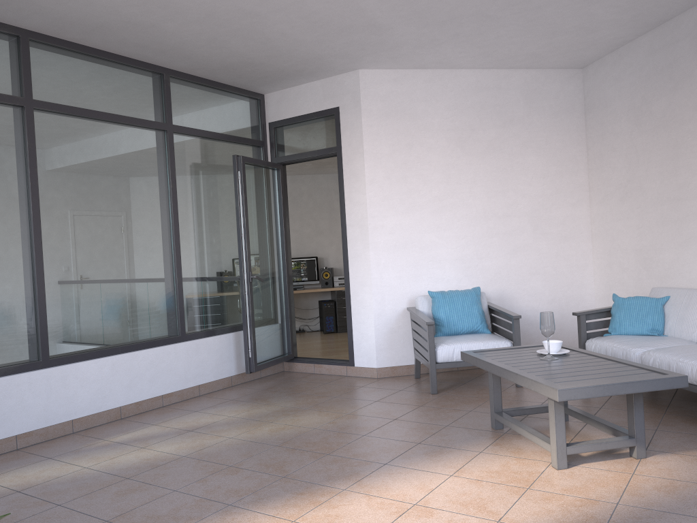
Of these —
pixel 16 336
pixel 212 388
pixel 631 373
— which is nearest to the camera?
pixel 631 373

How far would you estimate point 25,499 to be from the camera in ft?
10.3

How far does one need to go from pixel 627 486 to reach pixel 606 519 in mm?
398

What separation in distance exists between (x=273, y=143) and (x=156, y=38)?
1873 mm

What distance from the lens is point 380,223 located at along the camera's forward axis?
223 inches

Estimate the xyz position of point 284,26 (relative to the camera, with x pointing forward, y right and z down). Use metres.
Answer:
(4.49, -0.48, -1.75)

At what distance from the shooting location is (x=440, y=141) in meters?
5.79

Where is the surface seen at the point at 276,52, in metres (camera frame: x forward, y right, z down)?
(5.04, -0.60, -1.75)

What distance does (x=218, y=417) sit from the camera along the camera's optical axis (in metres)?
4.60

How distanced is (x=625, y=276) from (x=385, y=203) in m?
2.32

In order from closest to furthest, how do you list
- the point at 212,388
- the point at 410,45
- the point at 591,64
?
the point at 410,45, the point at 212,388, the point at 591,64

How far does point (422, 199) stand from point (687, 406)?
9.12 feet

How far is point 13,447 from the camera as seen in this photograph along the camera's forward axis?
159 inches

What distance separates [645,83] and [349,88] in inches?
102

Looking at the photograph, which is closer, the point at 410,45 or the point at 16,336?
the point at 16,336

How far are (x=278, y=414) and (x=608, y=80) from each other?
4.25 metres

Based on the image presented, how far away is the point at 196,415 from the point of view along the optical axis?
15.4 ft

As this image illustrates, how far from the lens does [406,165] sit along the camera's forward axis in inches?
225

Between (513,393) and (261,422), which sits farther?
(513,393)

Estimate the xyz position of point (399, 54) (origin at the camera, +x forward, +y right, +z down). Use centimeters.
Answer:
(530, 45, -181)

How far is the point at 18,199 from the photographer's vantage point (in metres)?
4.19

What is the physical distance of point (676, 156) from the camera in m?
4.86

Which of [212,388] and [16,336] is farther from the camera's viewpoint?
[212,388]
